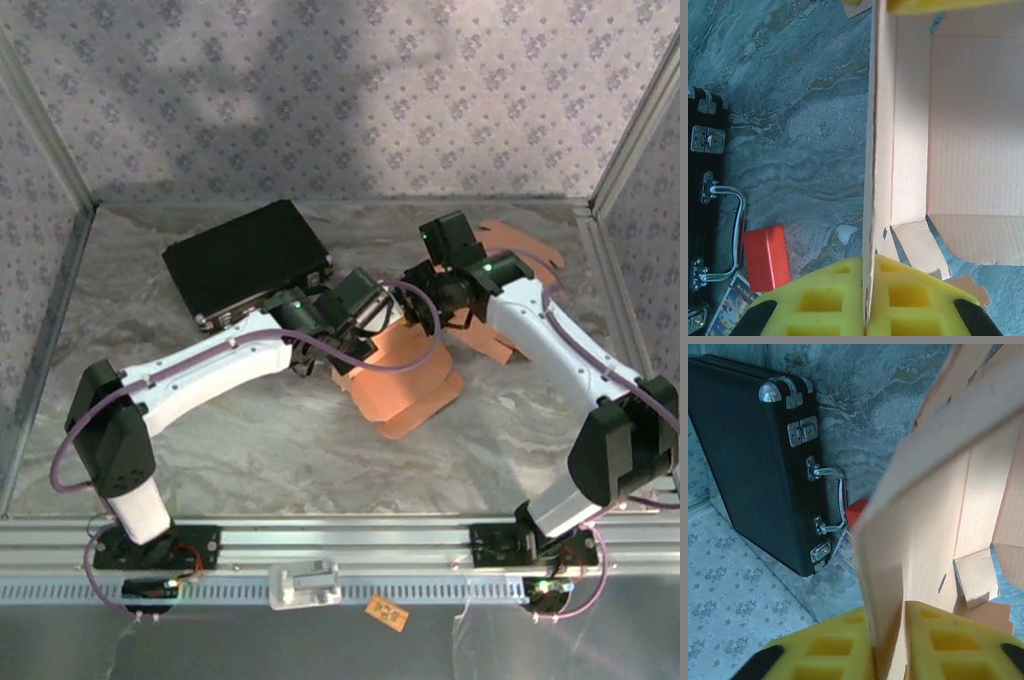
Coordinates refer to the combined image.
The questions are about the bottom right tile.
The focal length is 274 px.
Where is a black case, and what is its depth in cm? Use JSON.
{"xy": [742, 449], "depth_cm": 34.1}
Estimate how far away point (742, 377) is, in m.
0.286
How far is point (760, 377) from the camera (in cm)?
28.0
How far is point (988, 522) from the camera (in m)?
0.220
